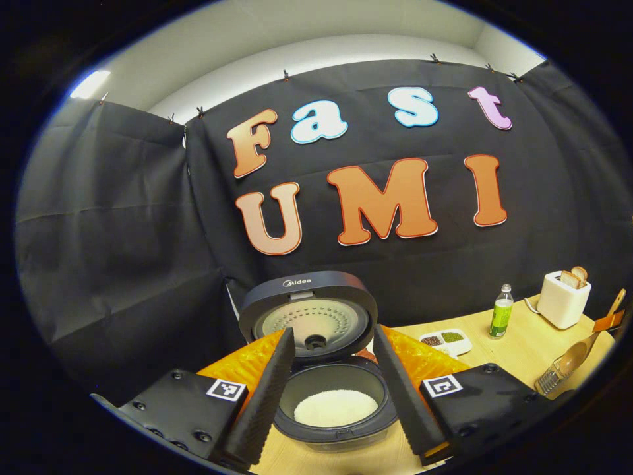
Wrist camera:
**Is the tray seen at x=446, y=341 less than 80 centimeters out from the lens? (Y/N)**
Y

**Depth reading at pixel x=295, y=173 in centimeters? No need to be exact.**
84 centimeters

**Pixel x=264, y=270 or pixel x=450, y=109: which one is farther away from the camera?**
Pixel x=264, y=270

**what's the real distance the tray seen at x=446, y=341 to pixel x=488, y=271
Measure in centimeters. No need to be exact.**
32 centimeters

**What's the camera depth reading for pixel x=457, y=234 in centimeters? No need to be exact.**
60 centimeters

